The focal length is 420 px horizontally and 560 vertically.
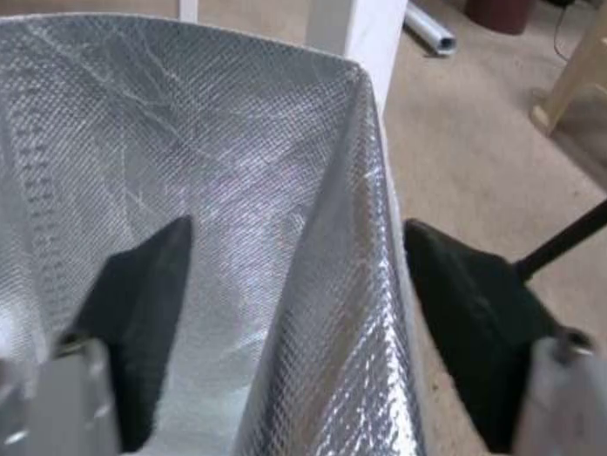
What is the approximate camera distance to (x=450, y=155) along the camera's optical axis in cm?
74.9

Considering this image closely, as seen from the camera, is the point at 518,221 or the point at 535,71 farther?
the point at 535,71

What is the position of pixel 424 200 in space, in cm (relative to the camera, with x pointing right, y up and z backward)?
(17.5, 2.9, -64.1)

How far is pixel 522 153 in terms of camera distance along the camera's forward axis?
2.689ft

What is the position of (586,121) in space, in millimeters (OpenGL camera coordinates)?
(628, 178, -1005)

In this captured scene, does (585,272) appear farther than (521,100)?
No

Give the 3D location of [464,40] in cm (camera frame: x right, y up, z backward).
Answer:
(43.3, 38.1, -119.3)

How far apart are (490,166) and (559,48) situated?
2.686ft

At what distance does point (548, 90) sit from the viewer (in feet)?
3.558

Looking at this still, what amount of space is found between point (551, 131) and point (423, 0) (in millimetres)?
590

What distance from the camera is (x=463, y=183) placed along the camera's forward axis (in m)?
0.697

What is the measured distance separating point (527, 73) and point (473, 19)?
291 mm

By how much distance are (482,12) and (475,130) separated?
63.0 centimetres

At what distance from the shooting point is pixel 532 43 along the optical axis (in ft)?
4.369

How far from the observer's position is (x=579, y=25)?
5.231ft

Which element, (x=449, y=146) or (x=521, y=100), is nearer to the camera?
(x=449, y=146)

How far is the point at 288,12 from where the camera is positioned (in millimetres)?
1071

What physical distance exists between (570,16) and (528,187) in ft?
4.065

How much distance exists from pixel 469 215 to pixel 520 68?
0.666 metres

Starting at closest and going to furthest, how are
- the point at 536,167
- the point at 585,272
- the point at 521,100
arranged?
1. the point at 585,272
2. the point at 536,167
3. the point at 521,100

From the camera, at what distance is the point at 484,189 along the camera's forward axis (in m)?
0.699

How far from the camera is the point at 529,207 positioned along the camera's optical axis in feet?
2.304

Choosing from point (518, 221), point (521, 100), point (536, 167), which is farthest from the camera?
point (521, 100)
